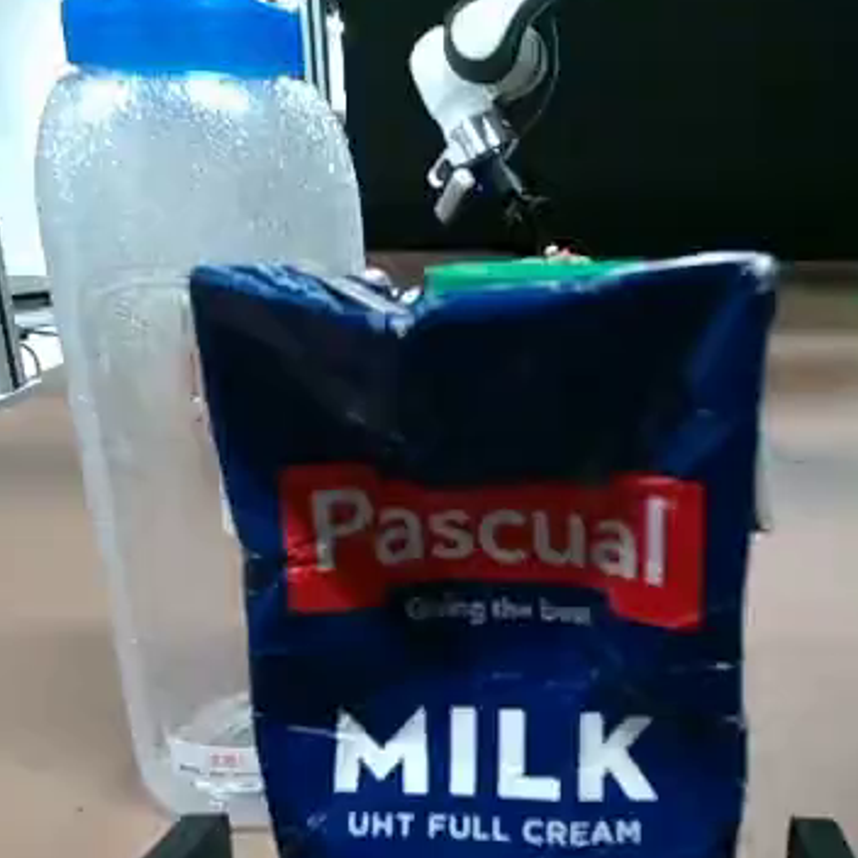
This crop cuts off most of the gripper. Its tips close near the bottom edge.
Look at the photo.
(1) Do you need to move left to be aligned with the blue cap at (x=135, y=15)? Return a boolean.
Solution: true
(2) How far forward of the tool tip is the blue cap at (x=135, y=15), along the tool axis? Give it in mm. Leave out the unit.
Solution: 97
